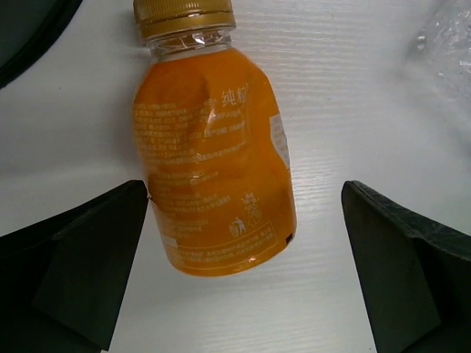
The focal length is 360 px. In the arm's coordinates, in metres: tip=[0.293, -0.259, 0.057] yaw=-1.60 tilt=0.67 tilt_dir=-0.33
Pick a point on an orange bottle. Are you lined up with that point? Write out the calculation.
Orange bottle: at (210, 136)
Where the gripper would land if lowered straight down: (242, 187)
Error right in the image ≈ -0.014 m
Error up in the image ≈ 0.024 m
Image right, in the arm's axes = (cos(yaw), sin(yaw)) = (cos(-1.60), sin(-1.60)) = (-0.029, -1.000)
Image up, in the arm's axes = (-sin(yaw), cos(yaw)) = (1.000, -0.029)
Move = error right × image right + error up × image up = -0.014 × (-0.029, -1.000) + 0.024 × (1.000, -0.029) = (0.024, 0.013) m
Target = tip + move = (0.293, -0.259) + (0.024, 0.013) = (0.317, -0.246) m
Length of the move = √(0.024² + 0.013²) = 0.027 m
Lined up (within 0.02 m)? 0.027 ≥ 0.02, so no
